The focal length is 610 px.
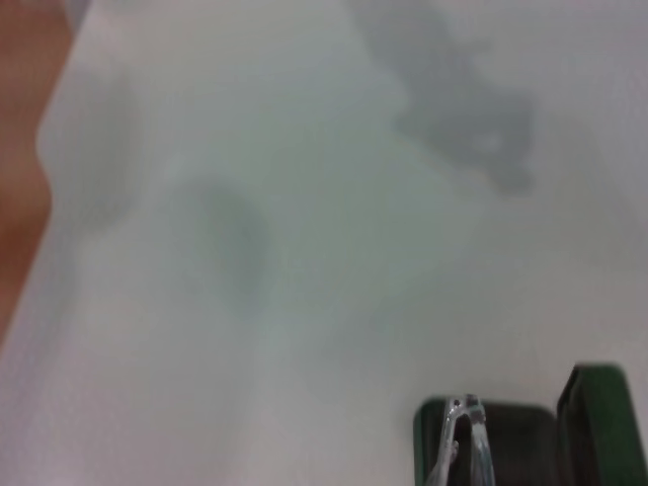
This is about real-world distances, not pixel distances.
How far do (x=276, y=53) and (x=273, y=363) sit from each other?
0.706ft

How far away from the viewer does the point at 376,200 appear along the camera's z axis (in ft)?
1.16

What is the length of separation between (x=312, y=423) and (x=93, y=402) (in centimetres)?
9.7

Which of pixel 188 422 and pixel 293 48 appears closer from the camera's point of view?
pixel 188 422

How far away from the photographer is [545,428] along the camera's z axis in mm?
270

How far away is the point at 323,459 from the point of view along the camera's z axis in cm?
27.5

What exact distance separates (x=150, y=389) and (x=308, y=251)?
0.347 feet

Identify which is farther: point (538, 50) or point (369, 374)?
point (538, 50)

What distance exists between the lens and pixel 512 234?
0.35m

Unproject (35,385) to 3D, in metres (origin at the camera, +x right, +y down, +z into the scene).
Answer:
(-0.130, 0.062, 0.274)

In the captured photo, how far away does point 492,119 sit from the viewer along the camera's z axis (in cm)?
40.1

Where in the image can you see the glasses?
(480, 441)

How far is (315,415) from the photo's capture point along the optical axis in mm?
284

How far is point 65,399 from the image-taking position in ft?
0.89

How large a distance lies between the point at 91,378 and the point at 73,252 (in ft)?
0.22

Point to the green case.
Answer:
(605, 425)

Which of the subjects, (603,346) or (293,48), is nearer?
(603,346)

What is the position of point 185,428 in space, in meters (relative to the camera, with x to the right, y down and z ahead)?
(-0.064, 0.081, 0.272)

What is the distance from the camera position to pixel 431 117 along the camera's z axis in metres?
0.39
